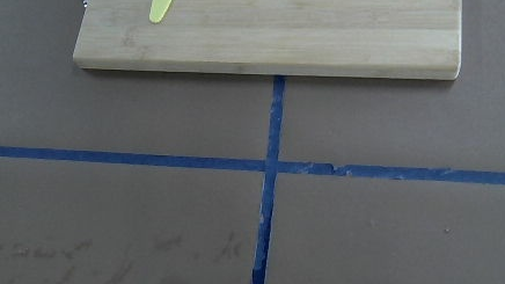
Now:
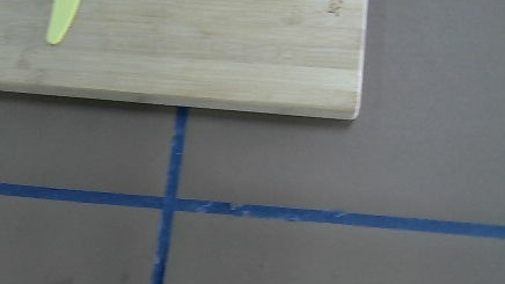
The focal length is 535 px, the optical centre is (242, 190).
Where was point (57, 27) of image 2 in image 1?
[158, 7]
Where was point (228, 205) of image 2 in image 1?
[330, 166]
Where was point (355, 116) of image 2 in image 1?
[456, 75]
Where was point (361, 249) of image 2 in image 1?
[469, 204]
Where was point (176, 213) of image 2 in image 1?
[279, 175]
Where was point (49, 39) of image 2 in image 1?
[151, 19]
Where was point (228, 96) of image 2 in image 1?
[326, 61]
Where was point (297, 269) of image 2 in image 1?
[402, 225]
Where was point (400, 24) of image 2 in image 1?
out of view
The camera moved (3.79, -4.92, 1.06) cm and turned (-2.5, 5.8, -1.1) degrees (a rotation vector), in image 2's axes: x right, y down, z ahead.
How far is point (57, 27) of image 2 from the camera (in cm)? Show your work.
In image 1: (158, 7)
Lens distortion: small
Without the rotation = (158, 7) rotated by (2.5, -5.8, 1.1) degrees = (103, -26)
Disparity in y = -26 - 27 = -53 px
Pixels from centre = -26 - 190 = -216 px
Depth = (focal length · move down - pixels from centre · move ahead) / disparity = (535 · (-4.92) - (-216) · 1.06) / (-53) = (-2632.2 - (-228.96)) / (-53) = -2403.24 / (-53) = 45.3 cm
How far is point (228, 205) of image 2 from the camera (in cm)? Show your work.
In image 1: (330, 166)
Lens distortion: small
Without the rotation = (330, 166) rotated by (2.5, -5.8, 1.1) degrees = (276, 144)
Disparity in y = 144 - 205 = -61 px
Pixels from centre = 144 - 190 = -46 px
Depth = (focal length · move down - pixels from centre · move ahead) / disparity = (535 · (-4.92) - (-46) · 1.06) / (-61) = (-2632.2 - (-48.76)) / (-61) = -2583.44 / (-61) = 42.4 cm
